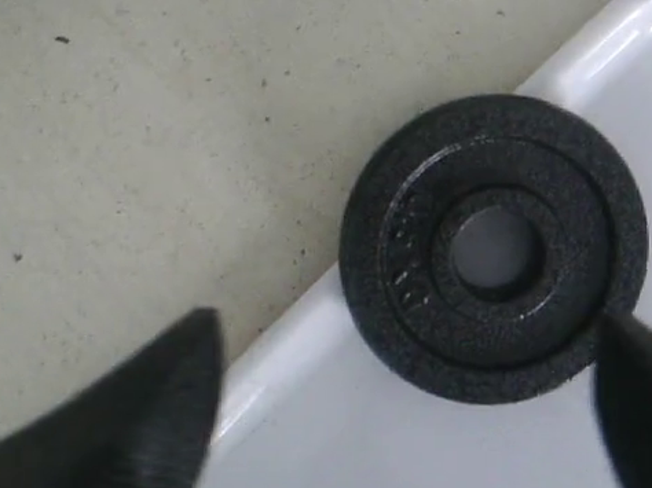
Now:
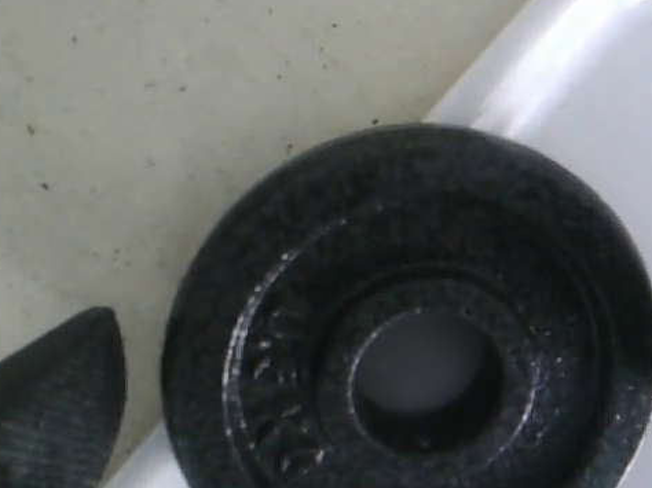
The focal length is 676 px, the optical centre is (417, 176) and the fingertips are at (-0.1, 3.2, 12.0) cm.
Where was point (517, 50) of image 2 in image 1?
[573, 57]
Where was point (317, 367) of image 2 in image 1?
[433, 236]
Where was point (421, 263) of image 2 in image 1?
[502, 179]
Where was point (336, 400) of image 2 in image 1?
[442, 258]
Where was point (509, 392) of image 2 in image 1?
[548, 268]
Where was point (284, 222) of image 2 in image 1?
[427, 141]
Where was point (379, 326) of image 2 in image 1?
[474, 214]
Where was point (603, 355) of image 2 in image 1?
[610, 253]
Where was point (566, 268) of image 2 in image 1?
[591, 193]
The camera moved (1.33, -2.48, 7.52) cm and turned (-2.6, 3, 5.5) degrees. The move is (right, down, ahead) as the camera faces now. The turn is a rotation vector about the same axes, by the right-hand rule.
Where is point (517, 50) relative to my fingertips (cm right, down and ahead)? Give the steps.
In image 1: (573, 57)
Lens distortion: small
Corrected for the turn = (573, 57) rotated by (2.6, -3, -5.5) degrees = (524, 14)
Disparity in y = 14 − 50 = -36 px
Pixels from centre = 14 − 176 = -162 px
Depth = (focal length × move down − pixels from centre × move ahead) ÷ disparity = (676 × (-2.48) − (-162) × 7.52) ÷ (-36) = (-1676.48 − (-1218.24)) ÷ (-36) = -458.24 ÷ (-36) = 12.7 cm
Right of the camera = (x − centre x) × depth ÷ focal length = (517 − 417) × 12.7 ÷ 676 = 1.9 cm
Down from the camera = (y − centre y) × depth ÷ focal length = (50 − 176) × 12.7 ÷ 676 = -2.4 cm
From the fingertips = (right, down, depth) − fingertips = (1.9, -2.4, 12.7) − (-0.1, 3.2, 12.0) = (2.0, -5.6, 0.7) cm
Between the fingers? no
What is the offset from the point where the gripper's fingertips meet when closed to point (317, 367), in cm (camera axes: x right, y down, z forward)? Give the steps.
In image 1: (433, 236)
Lens distortion: small
Corrected for the turn = (433, 236) rotated by (2.6, -3, -5.5) degrees = (402, 205)
Disparity in y = 205 − 367 = -162 px
Pixels from centre = 205 − 176 = 29 px
Depth = (focal length × move down − pixels from centre × move ahead) ÷ disparity = (676 × (-2.48) − 29 × 7.52) ÷ (-162) = (-1676.48 − 218.08) ÷ (-162) = -1894.56 ÷ (-162) = 11.7 cm
Right of the camera = (x − centre x) × depth ÷ focal length = (317 − 417) × 11.7 ÷ 676 = -1.7 cm
Down from the camera = (y − centre y) × depth ÷ focal length = (367 − 176) × 11.7 ÷ 676 = 3.3 cm
From the fingertips = (right, down, depth) − fingertips = (-1.7, 3.3, 11.7) − (-0.1, 3.2, 12.0) = (-1.6, 0.1, -0.3) cm
Between the fingers? yes
